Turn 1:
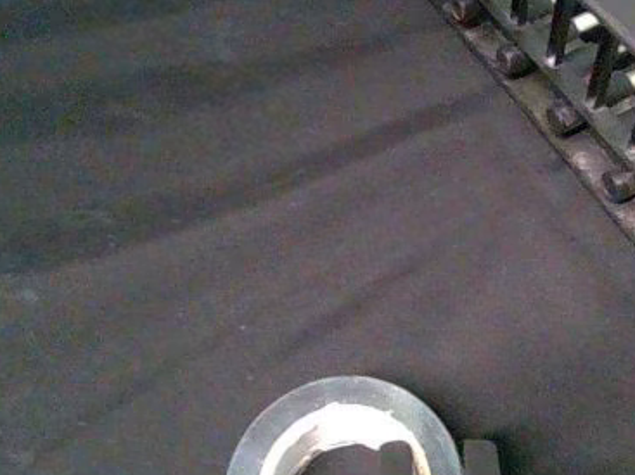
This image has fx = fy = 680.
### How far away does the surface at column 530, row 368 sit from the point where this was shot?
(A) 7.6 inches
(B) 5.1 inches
A

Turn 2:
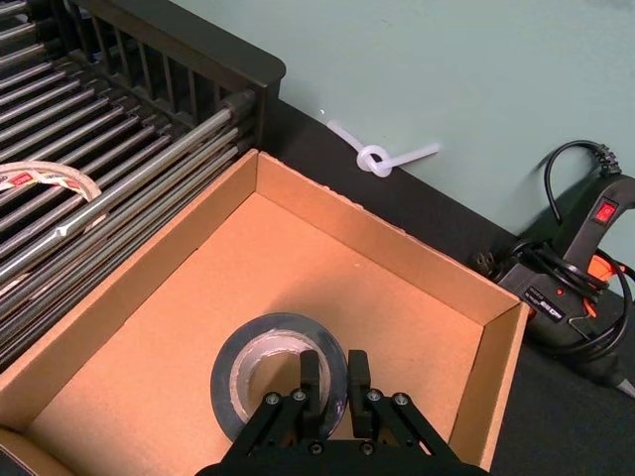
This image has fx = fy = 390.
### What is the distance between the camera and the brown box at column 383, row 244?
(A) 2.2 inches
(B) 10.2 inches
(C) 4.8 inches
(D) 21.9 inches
B

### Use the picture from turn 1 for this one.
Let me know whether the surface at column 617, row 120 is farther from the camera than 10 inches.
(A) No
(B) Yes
A

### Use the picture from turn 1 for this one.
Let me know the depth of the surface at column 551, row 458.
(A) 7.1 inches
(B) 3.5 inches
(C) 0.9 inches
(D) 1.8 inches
A

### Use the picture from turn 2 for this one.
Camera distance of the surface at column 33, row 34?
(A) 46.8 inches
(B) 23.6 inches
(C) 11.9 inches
C

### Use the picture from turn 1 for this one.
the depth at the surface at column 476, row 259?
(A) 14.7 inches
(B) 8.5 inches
B

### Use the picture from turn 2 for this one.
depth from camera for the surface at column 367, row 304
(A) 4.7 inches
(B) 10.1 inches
B

